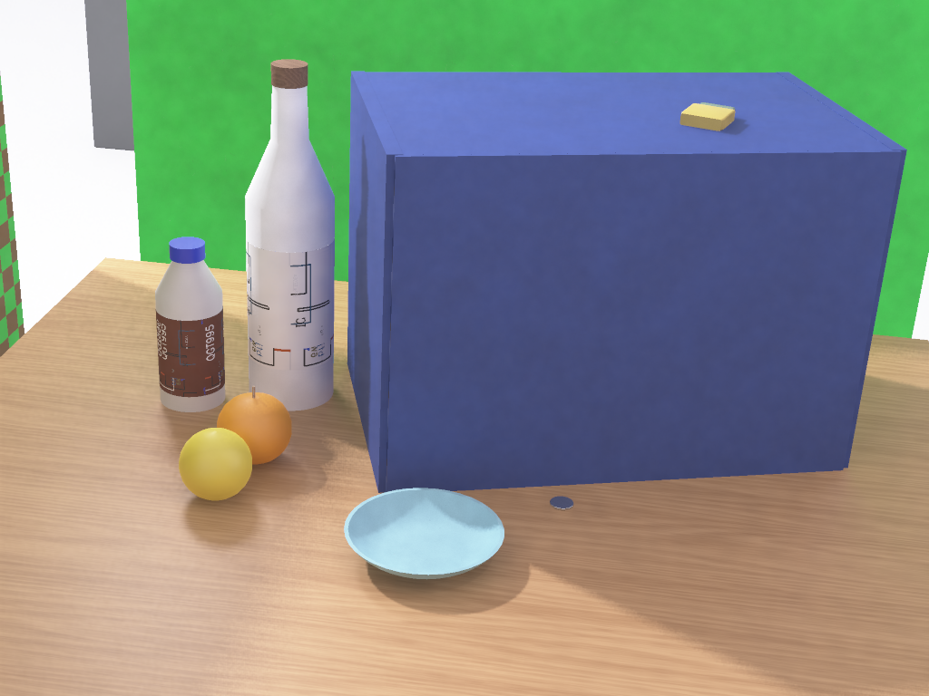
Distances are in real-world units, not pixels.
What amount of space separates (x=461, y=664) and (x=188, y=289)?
43.4cm

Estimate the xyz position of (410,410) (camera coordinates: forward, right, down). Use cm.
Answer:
(110.1, -4.2, 4.9)

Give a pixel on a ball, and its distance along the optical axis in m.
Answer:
[215,464], 1.077 m

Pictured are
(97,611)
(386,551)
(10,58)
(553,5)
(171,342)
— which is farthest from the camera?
(10,58)

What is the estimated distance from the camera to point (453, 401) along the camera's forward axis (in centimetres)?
110.4

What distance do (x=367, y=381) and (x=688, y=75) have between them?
1.318 feet

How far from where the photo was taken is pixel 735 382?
45.02 inches

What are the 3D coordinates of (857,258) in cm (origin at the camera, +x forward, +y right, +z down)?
(111.5, 31.0, -7.0)

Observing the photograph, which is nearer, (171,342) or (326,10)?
(171,342)

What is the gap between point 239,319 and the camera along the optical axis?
1.42 meters

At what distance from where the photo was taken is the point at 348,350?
4.344 feet

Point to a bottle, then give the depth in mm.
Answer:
[190,331], 1207 mm

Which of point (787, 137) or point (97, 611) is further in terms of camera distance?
point (787, 137)

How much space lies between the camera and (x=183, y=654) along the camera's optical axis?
93.4 centimetres

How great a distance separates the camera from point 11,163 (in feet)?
12.40

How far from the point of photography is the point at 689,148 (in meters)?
1.06

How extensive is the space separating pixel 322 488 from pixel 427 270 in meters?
0.21

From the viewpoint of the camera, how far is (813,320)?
3.712ft

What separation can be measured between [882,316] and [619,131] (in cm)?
62.5
